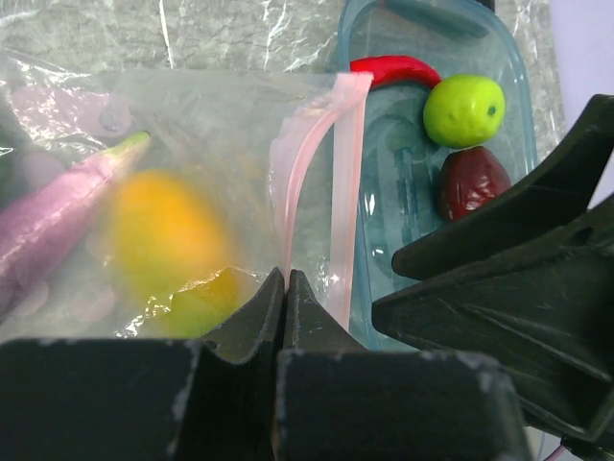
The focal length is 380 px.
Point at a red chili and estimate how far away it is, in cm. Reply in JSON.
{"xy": [394, 68], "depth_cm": 37.7}
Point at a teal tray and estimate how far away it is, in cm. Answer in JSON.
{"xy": [389, 230], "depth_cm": 39.5}
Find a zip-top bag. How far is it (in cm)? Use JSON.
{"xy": [212, 125], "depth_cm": 30.9}
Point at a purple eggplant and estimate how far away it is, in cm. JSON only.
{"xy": [58, 216], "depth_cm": 23.5}
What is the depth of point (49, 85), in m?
0.255
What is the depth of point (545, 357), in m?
0.128
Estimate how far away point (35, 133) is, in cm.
25.0
